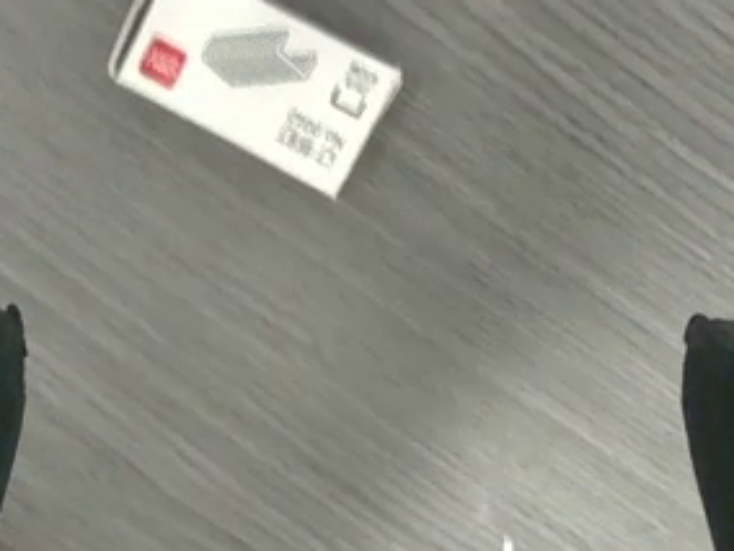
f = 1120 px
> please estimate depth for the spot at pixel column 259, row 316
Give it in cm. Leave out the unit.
26.1
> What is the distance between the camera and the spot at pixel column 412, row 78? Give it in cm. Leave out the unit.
25.1
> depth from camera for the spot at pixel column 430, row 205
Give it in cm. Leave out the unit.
25.5
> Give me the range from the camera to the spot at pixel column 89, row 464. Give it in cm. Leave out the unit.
26.9
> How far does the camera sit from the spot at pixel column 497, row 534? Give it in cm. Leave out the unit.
26.7
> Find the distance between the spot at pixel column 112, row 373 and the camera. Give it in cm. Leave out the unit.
26.5
